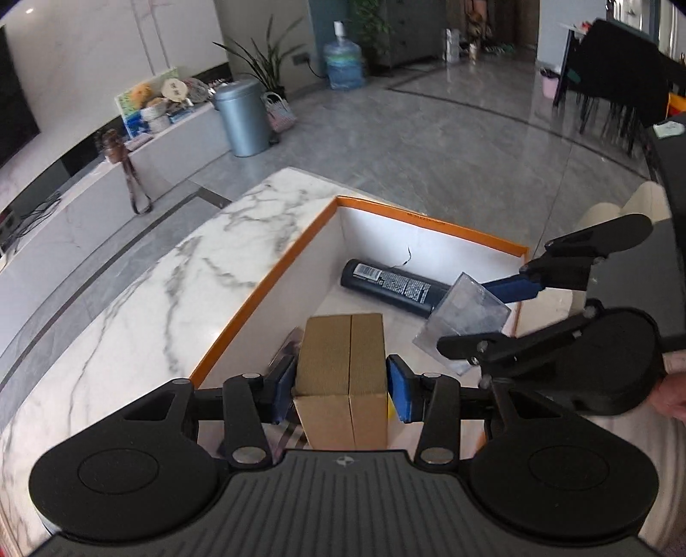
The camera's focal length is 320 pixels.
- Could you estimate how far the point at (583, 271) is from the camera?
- 137 millimeters
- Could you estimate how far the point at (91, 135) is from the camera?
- 1178 millimeters
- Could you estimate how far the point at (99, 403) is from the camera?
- 327 millimeters
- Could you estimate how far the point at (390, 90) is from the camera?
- 2057 millimeters
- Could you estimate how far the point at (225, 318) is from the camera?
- 397 millimeters
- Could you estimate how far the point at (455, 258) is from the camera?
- 317 millimeters
